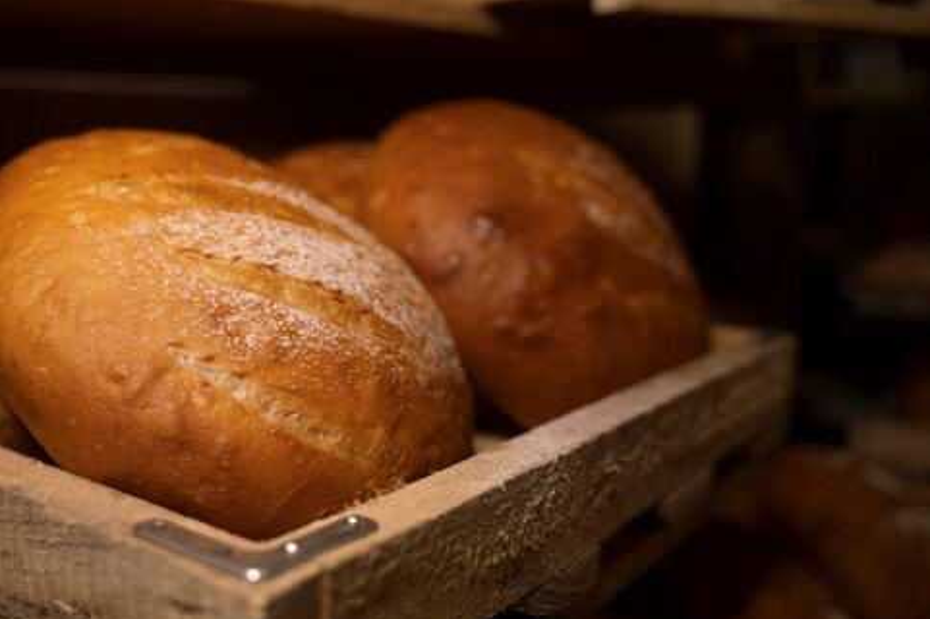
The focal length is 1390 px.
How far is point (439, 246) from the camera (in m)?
0.865
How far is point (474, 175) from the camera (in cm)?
89.0
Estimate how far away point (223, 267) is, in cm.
70.7
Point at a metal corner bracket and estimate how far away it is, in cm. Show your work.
Pixel: (254, 556)
Opposite edges: (136, 534), (377, 527)
Size in the image = sqrt((377 - 136)**2 + (534 - 527)**2) = 241 px
Actual size ~ 10.0 cm
Distance = focal length * actual size / size in the image = 1390 * 10.0 / 241 = 57.7 cm
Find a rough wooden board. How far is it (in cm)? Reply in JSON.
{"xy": [755, 6], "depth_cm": 99.8}
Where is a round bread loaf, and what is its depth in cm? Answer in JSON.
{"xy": [207, 331], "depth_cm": 67.5}
